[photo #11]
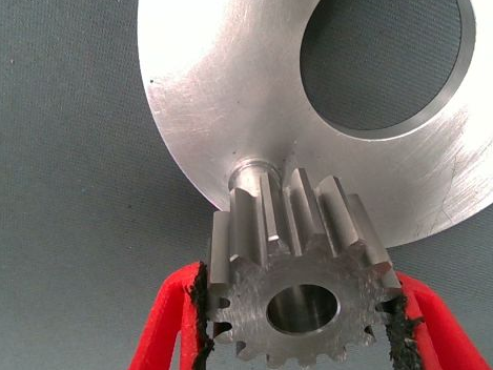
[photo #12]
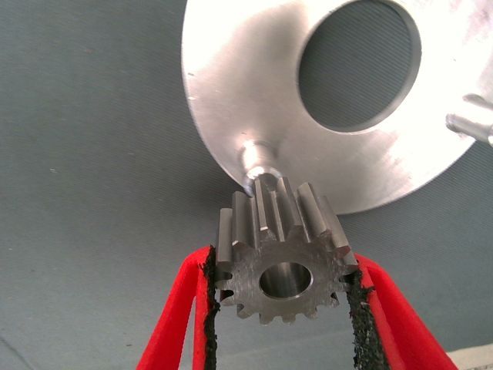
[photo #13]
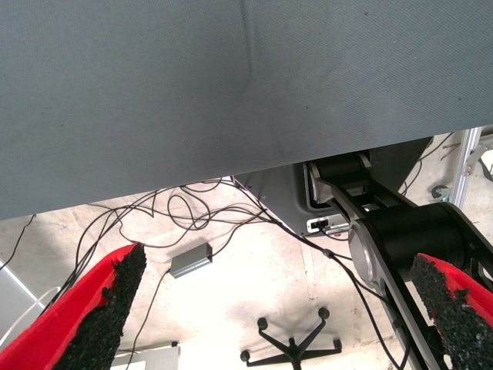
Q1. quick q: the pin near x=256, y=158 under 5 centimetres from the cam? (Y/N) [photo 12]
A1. N.

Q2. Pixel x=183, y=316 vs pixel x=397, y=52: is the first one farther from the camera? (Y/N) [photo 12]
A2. N.

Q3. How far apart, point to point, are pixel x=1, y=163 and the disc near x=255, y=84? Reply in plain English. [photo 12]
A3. 11.5 centimetres or so.

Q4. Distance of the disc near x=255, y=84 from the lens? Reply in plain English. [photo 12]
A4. Its depth is about 11.5 centimetres.

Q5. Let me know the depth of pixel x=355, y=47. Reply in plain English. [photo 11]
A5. That's 11.7 centimetres.

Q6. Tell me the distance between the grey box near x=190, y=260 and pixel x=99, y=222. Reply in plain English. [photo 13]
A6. Estimated: 44.3 centimetres.

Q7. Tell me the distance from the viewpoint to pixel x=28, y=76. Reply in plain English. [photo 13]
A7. 17.4 centimetres or so.

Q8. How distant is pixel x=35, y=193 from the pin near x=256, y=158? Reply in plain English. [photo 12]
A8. 10.5 centimetres

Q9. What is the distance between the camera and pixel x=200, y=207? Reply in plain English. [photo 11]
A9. It's 13.8 centimetres away.

